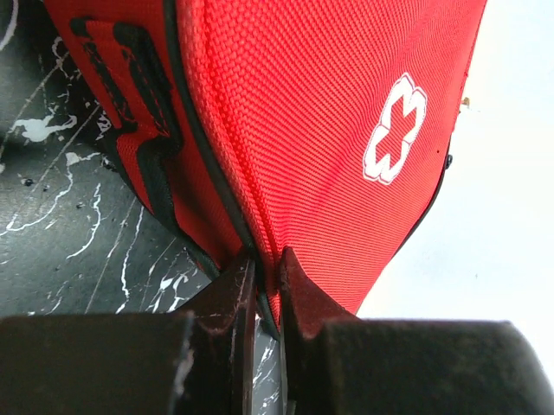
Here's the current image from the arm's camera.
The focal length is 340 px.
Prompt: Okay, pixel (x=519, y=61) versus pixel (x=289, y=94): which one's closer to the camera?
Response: I'd say pixel (x=289, y=94).

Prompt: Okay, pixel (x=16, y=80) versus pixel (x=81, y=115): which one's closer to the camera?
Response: I'd say pixel (x=16, y=80).

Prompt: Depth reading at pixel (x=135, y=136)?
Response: Close to 131 millimeters.

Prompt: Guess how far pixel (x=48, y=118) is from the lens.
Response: That's 134 millimeters.

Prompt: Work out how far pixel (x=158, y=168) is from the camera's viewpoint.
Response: Approximately 124 millimeters.

